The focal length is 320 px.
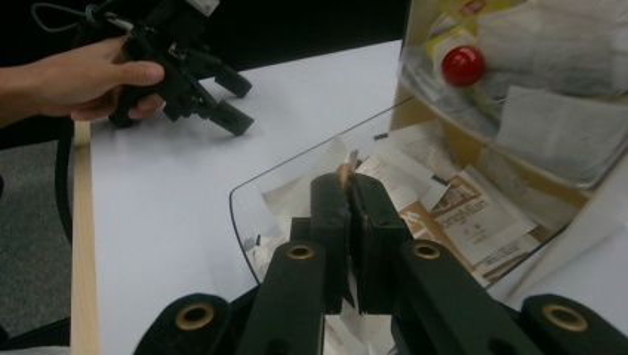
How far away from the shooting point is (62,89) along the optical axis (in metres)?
0.273

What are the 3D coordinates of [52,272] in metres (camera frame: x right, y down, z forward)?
(-0.730, 0.268, 0.894)

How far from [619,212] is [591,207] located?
2.85 inches

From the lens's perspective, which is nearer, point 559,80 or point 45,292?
point 559,80

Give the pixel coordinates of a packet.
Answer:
(344, 172)

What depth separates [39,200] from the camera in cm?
108.6

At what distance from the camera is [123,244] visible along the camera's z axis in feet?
0.765

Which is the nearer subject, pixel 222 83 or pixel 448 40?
pixel 448 40

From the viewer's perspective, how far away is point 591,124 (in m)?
0.113

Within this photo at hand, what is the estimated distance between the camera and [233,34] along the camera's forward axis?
1.595 ft

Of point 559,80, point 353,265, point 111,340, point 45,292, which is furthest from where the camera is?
point 45,292

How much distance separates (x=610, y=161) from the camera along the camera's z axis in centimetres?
11.4

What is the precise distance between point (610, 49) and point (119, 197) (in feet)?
1.016

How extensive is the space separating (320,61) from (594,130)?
1.322 feet

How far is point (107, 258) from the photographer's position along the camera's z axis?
8.89 inches

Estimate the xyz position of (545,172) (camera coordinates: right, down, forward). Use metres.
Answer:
(0.095, -0.002, 0.131)

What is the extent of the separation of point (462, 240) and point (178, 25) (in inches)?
10.94

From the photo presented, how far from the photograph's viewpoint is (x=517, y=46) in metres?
0.122
